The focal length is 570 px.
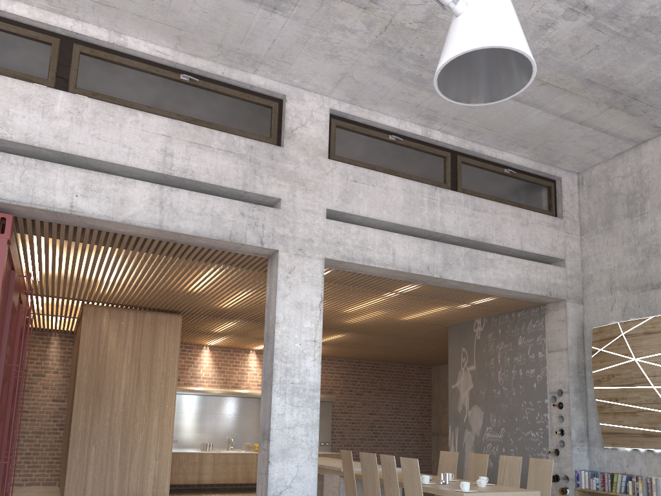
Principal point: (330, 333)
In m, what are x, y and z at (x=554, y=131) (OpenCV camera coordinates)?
(2.75, -2.48, 6.94)

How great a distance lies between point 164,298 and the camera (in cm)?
833

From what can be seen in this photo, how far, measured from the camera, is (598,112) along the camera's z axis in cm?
650

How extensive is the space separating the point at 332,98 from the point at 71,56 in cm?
268

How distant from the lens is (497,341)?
8714 mm

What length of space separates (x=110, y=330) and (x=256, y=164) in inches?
166

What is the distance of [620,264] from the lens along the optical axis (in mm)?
7279

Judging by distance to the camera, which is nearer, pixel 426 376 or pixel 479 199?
pixel 479 199

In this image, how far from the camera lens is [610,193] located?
752cm

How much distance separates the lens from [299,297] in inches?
231

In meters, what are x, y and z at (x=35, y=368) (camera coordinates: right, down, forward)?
(-6.12, 0.73, 11.72)

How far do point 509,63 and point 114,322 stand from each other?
7.60 metres

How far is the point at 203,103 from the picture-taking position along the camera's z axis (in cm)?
581

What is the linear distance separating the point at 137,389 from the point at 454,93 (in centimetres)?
734

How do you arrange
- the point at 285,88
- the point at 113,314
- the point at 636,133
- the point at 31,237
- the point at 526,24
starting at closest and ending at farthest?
the point at 526,24 < the point at 31,237 < the point at 285,88 < the point at 636,133 < the point at 113,314

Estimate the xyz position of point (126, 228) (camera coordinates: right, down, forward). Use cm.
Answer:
(-192, -99, 533)

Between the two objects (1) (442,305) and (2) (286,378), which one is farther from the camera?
(1) (442,305)

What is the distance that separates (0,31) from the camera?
505 cm

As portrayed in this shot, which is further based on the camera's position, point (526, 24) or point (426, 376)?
point (426, 376)

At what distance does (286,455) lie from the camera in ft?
18.3

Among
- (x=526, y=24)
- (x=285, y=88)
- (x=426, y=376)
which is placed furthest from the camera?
(x=426, y=376)

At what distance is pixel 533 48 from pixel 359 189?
2.19 m

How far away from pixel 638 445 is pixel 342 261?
415 centimetres
